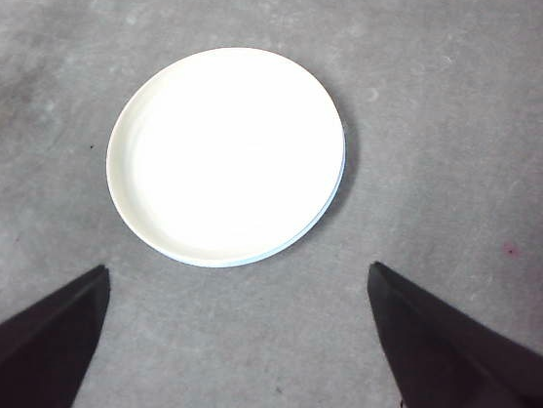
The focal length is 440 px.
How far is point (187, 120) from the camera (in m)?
0.422
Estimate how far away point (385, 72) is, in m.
0.411
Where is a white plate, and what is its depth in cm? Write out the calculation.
Pixel: (225, 164)
Edge pixels: (143, 239), (309, 73)
Span in the image = √((309 − 143)² + (239 − 73)²) = 235 px
Physical span ≈ 20.3 cm
Distance from the camera = focal length × physical span / span in the image = 440 × 20.3 / 235 = 38.0 cm
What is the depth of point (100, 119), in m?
0.455
